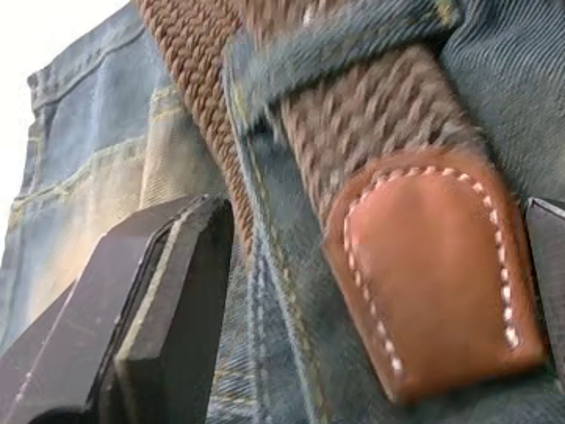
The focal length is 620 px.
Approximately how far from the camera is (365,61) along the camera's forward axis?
0.117m

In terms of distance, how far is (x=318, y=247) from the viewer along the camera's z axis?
0.112 metres

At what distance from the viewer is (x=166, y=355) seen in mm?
67

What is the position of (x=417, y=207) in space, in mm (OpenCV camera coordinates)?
(21, -1, 96)

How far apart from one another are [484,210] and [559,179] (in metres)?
0.013

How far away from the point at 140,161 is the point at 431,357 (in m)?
0.150

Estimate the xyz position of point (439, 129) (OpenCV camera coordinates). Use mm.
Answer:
(27, -14, 103)

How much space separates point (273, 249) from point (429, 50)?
4.8 centimetres

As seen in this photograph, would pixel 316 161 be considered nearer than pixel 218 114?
Yes

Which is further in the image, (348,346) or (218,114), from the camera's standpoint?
(218,114)

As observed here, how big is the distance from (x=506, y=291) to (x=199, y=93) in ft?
0.348

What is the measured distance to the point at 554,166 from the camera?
93 millimetres

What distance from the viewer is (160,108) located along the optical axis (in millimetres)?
190

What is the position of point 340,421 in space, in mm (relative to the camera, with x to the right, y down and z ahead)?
(9, 32, 96)

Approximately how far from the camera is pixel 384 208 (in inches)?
3.85

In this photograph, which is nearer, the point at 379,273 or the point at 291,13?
the point at 379,273

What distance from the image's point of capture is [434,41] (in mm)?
115

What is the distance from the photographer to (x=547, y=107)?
0.321ft

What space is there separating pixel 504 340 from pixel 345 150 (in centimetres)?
4.3

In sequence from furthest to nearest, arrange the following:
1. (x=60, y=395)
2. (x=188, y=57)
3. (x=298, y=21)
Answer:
(x=188, y=57), (x=298, y=21), (x=60, y=395)

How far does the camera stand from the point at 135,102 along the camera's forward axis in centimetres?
23.8

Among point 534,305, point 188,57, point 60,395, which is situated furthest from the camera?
point 188,57

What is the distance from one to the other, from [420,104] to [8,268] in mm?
240
